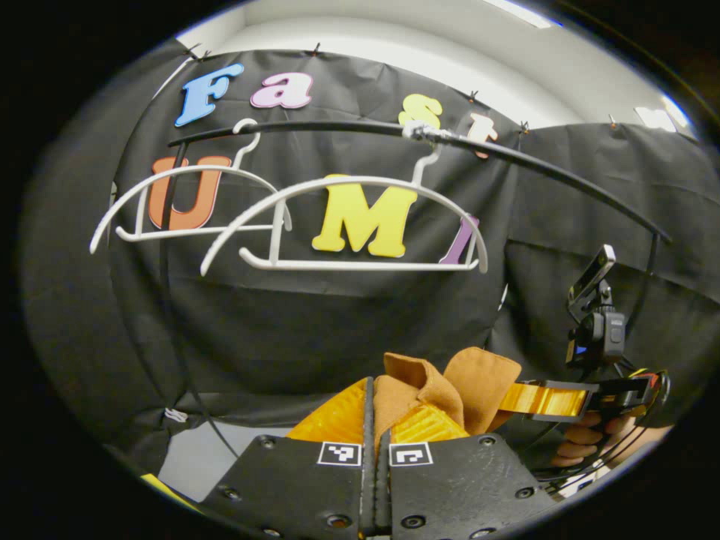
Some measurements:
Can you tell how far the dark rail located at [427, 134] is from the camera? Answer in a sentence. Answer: The camera is 0.195 m from the dark rail located at [427, 134].
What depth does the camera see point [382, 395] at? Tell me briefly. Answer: 0.109 m from the camera.
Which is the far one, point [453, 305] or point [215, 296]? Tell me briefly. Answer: Point [453, 305].
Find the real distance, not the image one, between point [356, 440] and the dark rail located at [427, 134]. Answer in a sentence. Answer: My estimate is 0.271 m.
